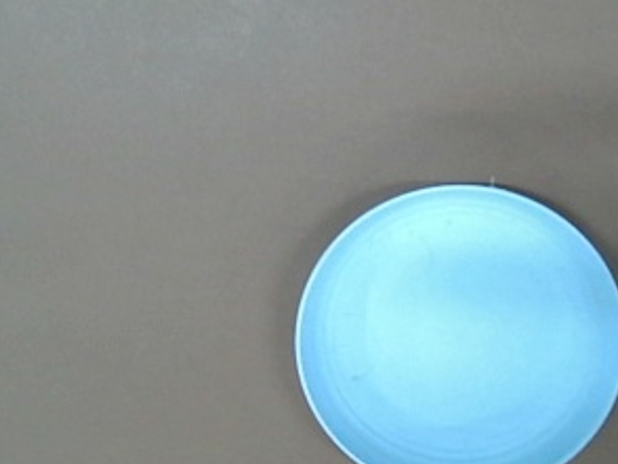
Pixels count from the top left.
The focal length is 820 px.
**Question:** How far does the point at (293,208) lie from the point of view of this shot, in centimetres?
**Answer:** 50.8 centimetres

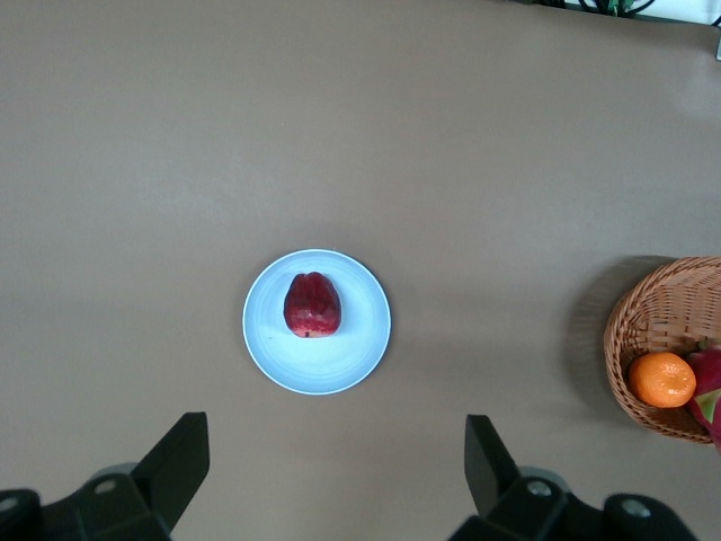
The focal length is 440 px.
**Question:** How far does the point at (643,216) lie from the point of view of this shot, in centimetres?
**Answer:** 61.1 centimetres

